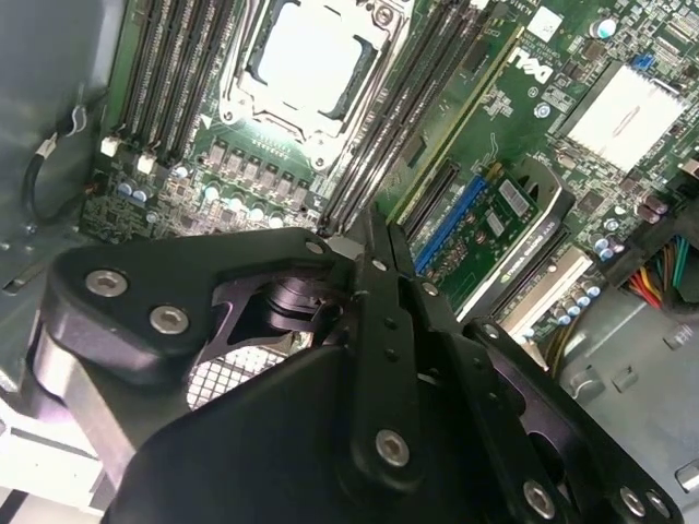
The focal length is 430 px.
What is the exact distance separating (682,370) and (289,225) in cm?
23.1

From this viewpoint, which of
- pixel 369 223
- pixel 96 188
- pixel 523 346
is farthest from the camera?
pixel 523 346

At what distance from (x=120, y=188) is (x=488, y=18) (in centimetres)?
21.9

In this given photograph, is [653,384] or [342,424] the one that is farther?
[653,384]

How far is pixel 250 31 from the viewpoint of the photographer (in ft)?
0.693

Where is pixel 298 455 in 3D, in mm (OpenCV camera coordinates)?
(-7, 29, 64)

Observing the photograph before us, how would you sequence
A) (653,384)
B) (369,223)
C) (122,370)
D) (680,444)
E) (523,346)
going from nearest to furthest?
(122,370)
(369,223)
(680,444)
(653,384)
(523,346)

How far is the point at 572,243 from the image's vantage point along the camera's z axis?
0.894 ft

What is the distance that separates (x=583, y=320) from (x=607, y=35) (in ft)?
0.587

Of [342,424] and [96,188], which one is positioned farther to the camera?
[96,188]

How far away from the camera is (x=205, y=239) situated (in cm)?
9.8

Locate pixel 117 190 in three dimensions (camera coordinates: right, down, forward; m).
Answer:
(-0.141, -0.042, 0.263)

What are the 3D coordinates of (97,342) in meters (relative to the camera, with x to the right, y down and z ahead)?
(-0.039, 0.013, 0.068)

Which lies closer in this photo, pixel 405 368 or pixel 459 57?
pixel 405 368

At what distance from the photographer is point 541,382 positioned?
0.359 feet

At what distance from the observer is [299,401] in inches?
2.91

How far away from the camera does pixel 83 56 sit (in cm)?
20.5

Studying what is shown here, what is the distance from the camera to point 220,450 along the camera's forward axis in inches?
2.37

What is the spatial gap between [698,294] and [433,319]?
0.194 m

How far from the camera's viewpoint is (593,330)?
0.286 meters

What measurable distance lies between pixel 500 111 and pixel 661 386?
0.564 ft

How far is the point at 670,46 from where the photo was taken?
21.3cm

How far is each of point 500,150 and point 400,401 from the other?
0.203m
